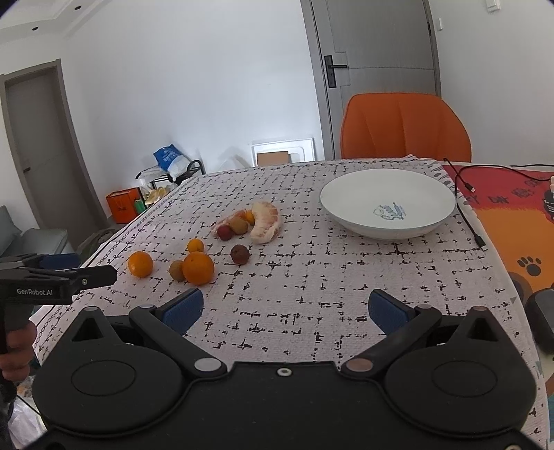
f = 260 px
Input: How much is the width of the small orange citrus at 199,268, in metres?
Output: 0.04
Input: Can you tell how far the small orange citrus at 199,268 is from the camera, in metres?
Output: 0.29
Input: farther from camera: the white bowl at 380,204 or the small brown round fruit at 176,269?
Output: white bowl
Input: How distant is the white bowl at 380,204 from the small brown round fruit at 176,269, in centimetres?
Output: 32
